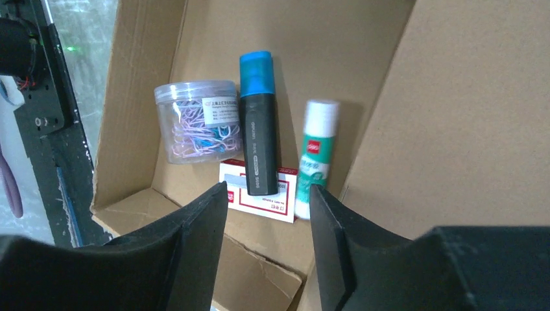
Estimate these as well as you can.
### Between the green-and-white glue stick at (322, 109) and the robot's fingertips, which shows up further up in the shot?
The green-and-white glue stick at (322, 109)

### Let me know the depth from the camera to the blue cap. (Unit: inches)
8.0

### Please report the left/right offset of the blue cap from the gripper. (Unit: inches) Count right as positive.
-0.4

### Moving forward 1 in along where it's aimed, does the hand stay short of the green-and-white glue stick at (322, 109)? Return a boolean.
True

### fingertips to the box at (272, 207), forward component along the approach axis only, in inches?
1.0

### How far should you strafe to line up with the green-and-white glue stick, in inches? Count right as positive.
1.2

